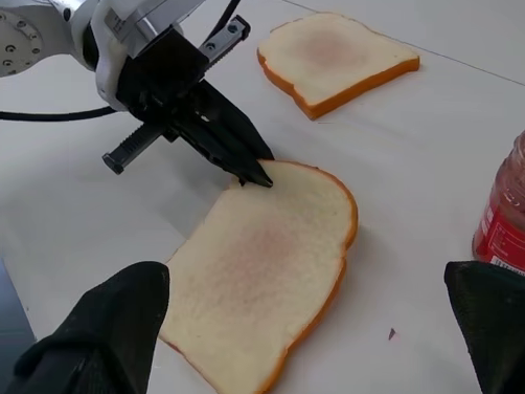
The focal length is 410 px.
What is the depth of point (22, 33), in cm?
25.2
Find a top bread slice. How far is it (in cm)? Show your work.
Pixel: (256, 274)
Opposite edges: (192, 364), (327, 172)
Size in pixels = sqrt((327 - 192)^2 + (364 - 172)^2) = 235 px
Physical size ≈ 14.4 cm
Distance from the camera = focal length * physical size / size in pixels = 410 * 14.4 / 235 = 25.1 cm
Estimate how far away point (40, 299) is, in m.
0.29
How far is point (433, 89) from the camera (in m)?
0.35
